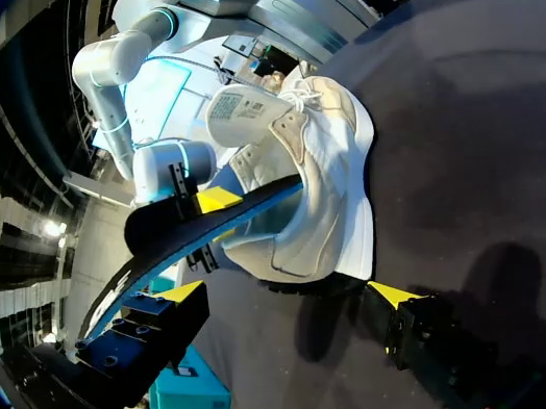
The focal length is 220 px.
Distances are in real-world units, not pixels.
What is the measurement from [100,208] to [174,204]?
7.060 meters

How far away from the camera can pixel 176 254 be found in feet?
0.359

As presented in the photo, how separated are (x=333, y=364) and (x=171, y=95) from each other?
7.314 ft

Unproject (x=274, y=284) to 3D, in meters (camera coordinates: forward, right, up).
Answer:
(0.166, 0.001, -0.063)

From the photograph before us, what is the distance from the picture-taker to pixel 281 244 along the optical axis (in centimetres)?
15.1

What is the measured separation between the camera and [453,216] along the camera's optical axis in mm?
124

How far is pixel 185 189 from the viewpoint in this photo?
0.801ft

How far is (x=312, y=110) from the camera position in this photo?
205mm

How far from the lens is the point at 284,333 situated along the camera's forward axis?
0.802 ft

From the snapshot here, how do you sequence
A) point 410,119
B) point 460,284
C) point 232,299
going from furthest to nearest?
point 232,299
point 410,119
point 460,284

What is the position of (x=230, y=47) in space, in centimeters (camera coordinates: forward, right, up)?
(205.9, -52.3, 182.4)

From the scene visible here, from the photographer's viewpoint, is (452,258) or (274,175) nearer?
(452,258)

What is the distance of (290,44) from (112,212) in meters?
6.794

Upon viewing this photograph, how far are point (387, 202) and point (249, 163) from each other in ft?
0.470

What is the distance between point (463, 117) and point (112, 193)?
6964 millimetres

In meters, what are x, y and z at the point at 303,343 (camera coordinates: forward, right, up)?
(0.212, 0.032, -0.158)

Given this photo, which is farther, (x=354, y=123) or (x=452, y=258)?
(x=354, y=123)

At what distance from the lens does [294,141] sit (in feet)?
0.566

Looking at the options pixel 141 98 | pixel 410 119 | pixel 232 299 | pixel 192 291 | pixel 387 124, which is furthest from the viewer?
pixel 141 98

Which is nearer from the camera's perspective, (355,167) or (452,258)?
(452,258)

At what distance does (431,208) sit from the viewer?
0.471ft

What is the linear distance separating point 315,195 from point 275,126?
0.066 meters

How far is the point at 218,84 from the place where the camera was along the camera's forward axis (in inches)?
114.98
